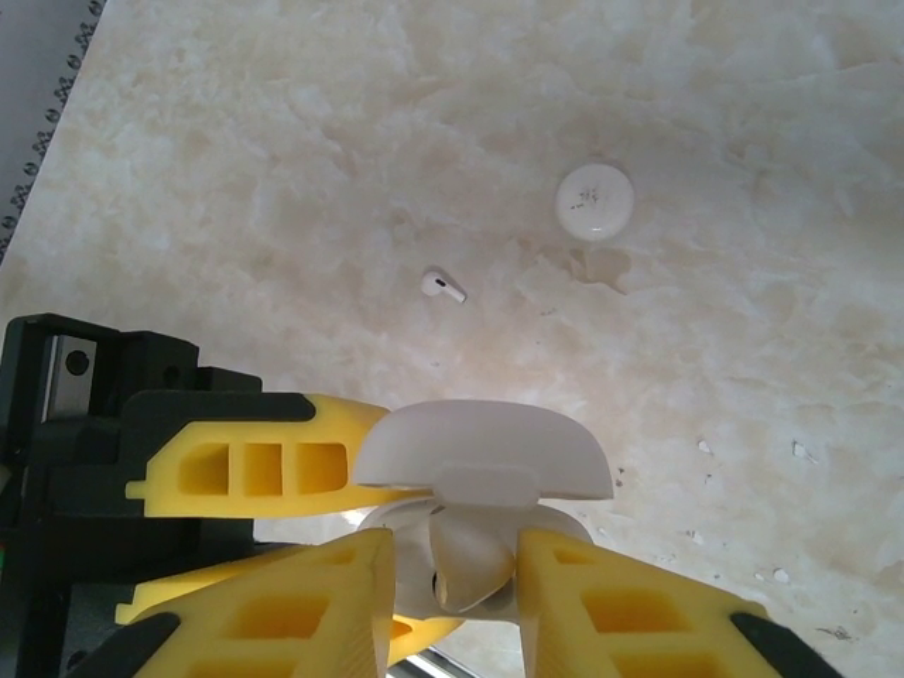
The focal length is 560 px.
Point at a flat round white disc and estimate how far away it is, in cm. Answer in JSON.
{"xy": [593, 202], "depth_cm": 34.7}
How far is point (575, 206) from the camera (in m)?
0.35
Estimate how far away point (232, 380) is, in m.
0.17
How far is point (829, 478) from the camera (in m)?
0.31
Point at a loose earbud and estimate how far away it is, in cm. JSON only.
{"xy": [442, 286], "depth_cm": 38.4}
